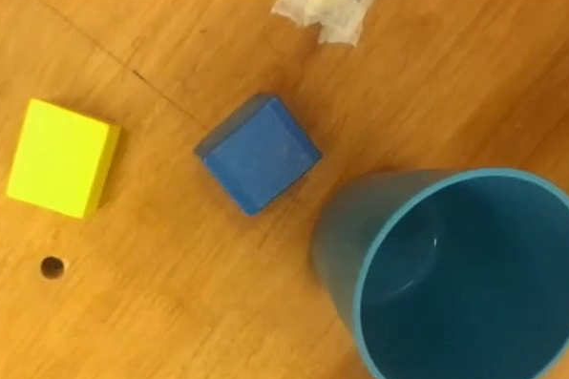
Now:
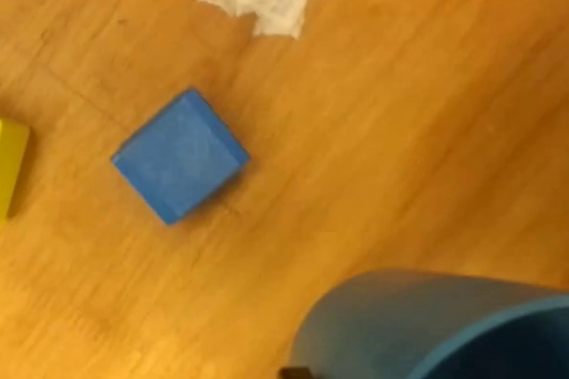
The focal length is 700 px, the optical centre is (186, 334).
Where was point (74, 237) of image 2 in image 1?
[156, 223]
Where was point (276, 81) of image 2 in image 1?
[336, 84]
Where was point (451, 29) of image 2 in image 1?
[488, 38]
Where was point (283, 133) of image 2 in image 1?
[340, 130]
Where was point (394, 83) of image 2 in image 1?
[438, 86]
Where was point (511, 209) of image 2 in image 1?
hidden
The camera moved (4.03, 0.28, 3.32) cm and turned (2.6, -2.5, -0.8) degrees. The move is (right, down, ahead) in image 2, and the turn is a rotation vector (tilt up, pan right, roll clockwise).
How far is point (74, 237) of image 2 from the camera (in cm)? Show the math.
Same point in image 1: (156, 223)
Lens distortion: small
With the camera's turn undone = (156, 223) rotated by (-2.6, 2.5, 0.8) degrees = (188, 255)
Shift in x = 188 − 74 = 114 px
Pixels from centre = 188 − 186 = 2 px
Depth = (focal length × move right − pixels from centre × move ahead) ÷ shift = (700 × 4.03 − 2 × 3.32) ÷ 114 = (2821 − 6.64) ÷ 114 = 2814.36 ÷ 114 = 24.7 cm
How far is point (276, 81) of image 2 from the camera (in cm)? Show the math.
Same point in image 1: (336, 84)
Lens distortion: small
With the camera's turn undone = (336, 84) rotated by (-2.6, 2.5, 0.8) degrees = (369, 119)
Shift in x = 369 − 276 = 93 px
Pixels from centre = 369 − 186 = 183 px
Depth = (focal length × move right − pixels from centre × move ahead) ÷ shift = (700 × 4.03 − 183 × 3.32) ÷ 93 = (2821 − 607.56) ÷ 93 = 2213.44 ÷ 93 = 23.8 cm
